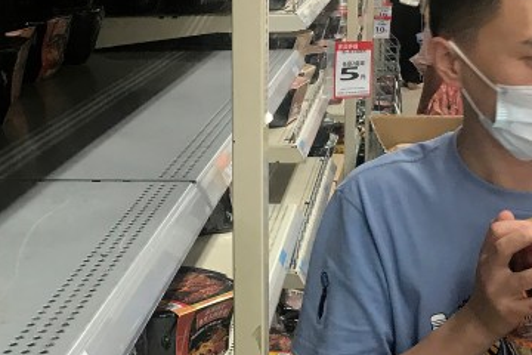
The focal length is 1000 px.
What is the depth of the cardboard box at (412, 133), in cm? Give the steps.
Edge pixels: (371, 146), (460, 118)
True span ≈ 32.0 cm
Apparent span = √((460 − 371)² + (146 − 118)²) = 93 px
Distance from the camera = focal length × true span ÷ apparent span = 1000 × 32.0 ÷ 93 = 344.1 cm
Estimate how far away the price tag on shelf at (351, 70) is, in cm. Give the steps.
Edge pixels: (354, 40), (354, 99)
True span ≈ 18.6 cm
Apparent span = 99 − 40 = 59 px
Distance from the camera = focal length × true span ÷ apparent span = 1000 × 18.6 ÷ 59 = 315.3 cm
